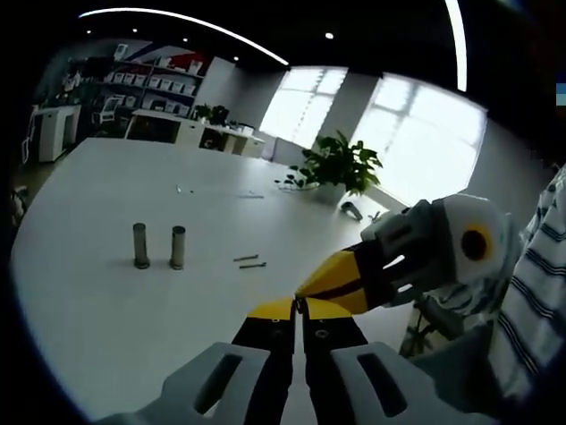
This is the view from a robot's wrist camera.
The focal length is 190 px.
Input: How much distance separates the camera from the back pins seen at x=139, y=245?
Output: approximately 0.196 m
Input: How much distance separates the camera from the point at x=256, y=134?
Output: approximately 4.180 m
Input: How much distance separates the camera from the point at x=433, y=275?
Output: approximately 0.117 m
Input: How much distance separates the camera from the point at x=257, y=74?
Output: approximately 4.342 m
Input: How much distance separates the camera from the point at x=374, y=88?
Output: approximately 2.187 m
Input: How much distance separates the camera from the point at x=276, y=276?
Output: approximately 0.322 m
